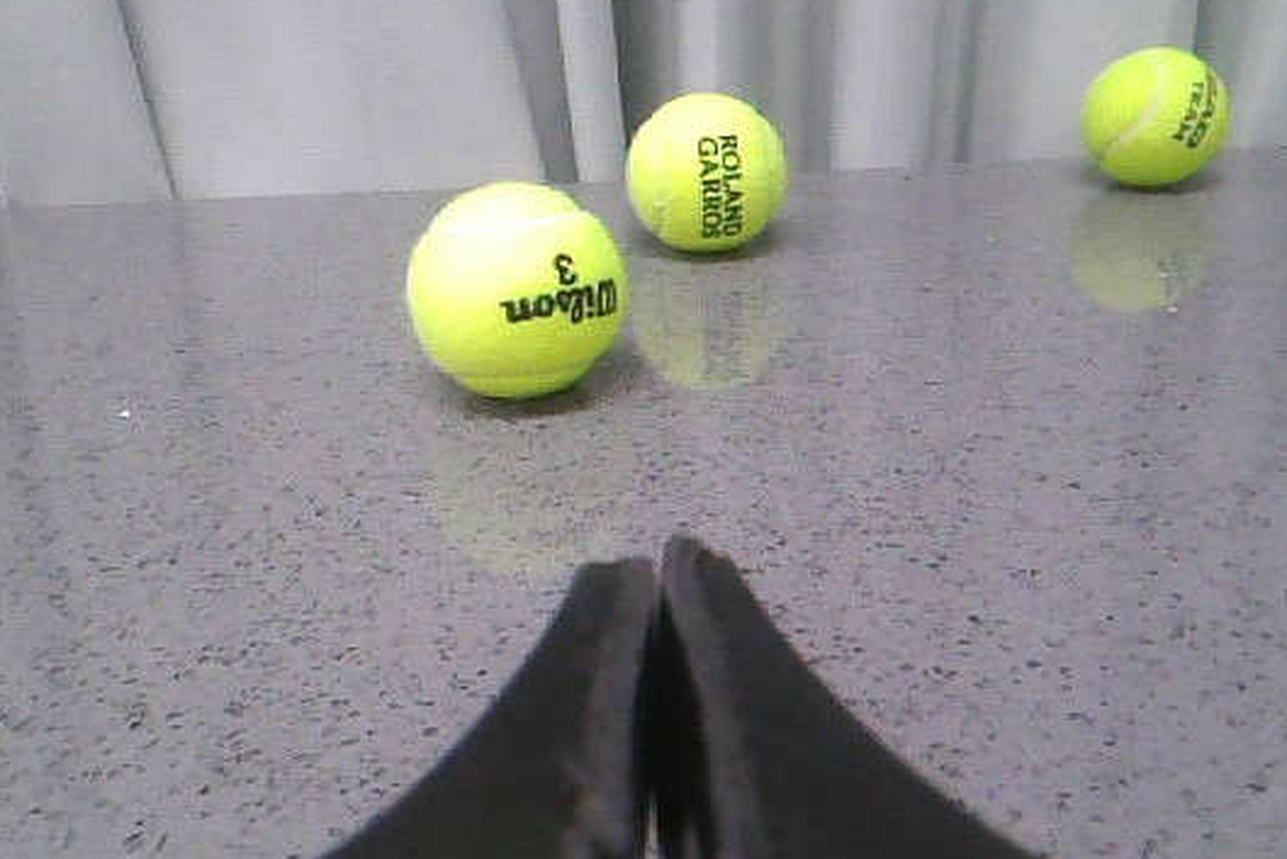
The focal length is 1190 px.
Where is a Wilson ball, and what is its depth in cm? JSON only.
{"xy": [519, 290], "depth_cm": 34.6}
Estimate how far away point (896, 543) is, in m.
0.294
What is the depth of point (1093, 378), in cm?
38.0
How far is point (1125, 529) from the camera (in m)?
0.295
